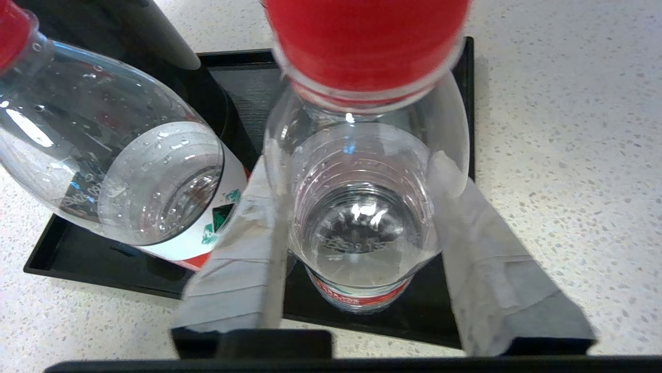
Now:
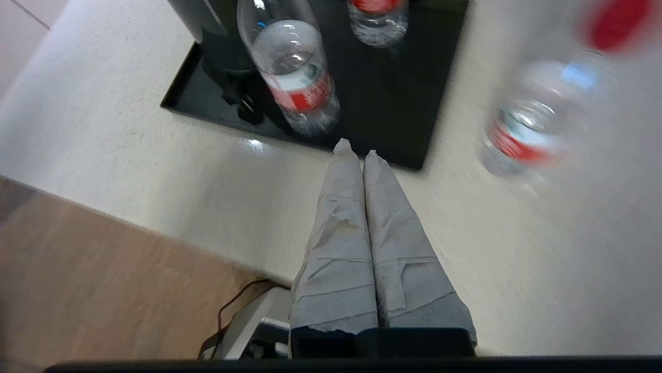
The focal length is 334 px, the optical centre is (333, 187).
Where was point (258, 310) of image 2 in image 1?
out of view
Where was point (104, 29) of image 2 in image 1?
out of view
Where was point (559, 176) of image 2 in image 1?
out of view
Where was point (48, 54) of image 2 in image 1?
out of view
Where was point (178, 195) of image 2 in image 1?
out of view
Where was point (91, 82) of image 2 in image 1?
out of view
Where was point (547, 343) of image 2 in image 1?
out of view
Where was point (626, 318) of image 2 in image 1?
out of view
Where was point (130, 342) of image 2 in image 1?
out of view
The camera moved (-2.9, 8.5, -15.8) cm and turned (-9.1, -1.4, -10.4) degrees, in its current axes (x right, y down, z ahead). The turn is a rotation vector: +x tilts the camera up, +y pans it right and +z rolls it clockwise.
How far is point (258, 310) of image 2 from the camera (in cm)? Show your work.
Match in image 1: out of view, so can't triangulate
Depth by eye ≈ 97.6 cm
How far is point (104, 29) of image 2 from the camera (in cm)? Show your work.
Match in image 1: out of view, so can't triangulate
Depth by eye ≈ 47.6 cm
